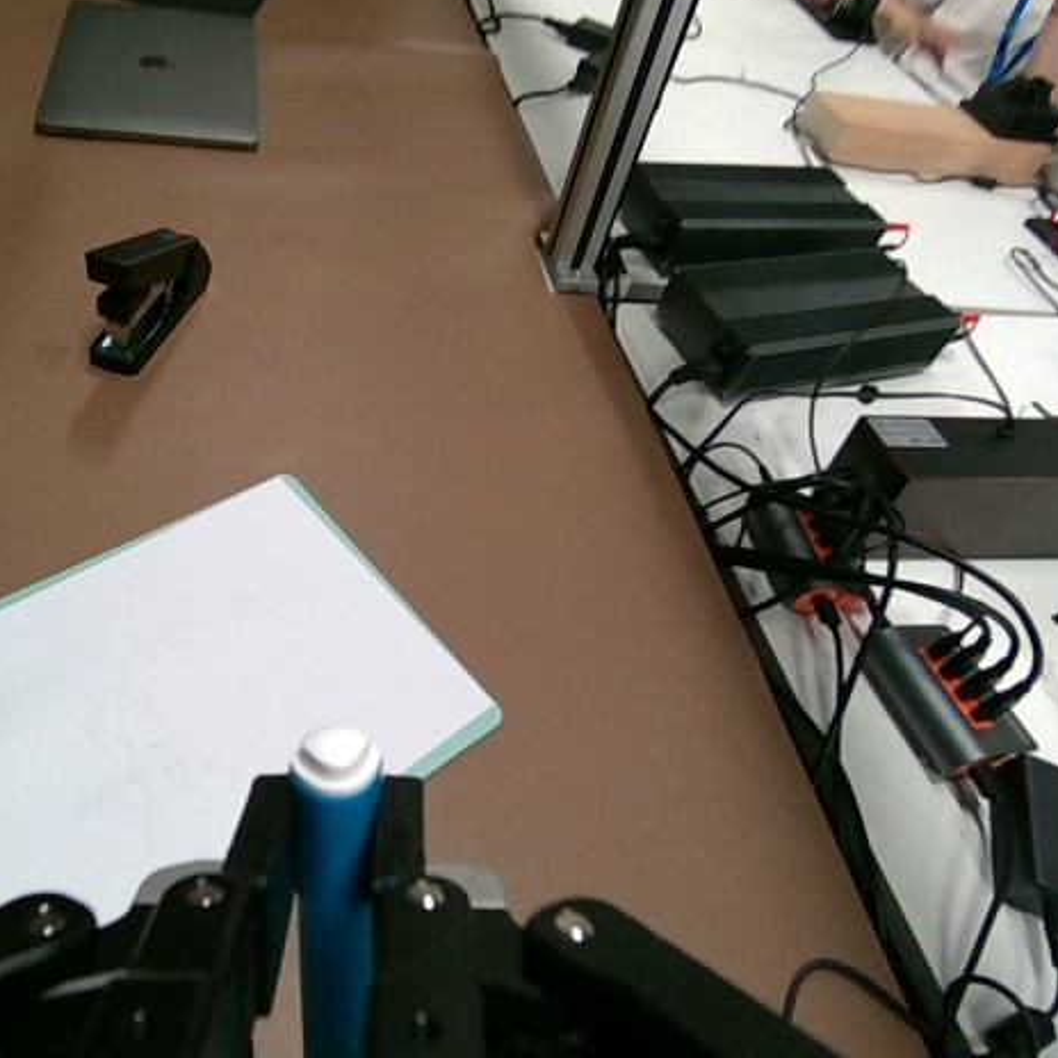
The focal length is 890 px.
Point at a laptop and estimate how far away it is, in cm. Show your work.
Pixel: (153, 76)
Opposite edges: (50, 66), (255, 82)
Size in pixels = sqrt((255 - 50)**2 + (82 - 66)**2) = 206 px
Physical size ~ 21.1 cm
Depth = focal length * physical size / size in pixels = 890 * 21.1 / 206 = 91.2 cm
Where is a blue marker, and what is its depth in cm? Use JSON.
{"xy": [336, 774], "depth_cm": 13.9}
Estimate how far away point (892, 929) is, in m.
0.466
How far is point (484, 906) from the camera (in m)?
0.128
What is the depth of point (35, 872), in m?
0.407
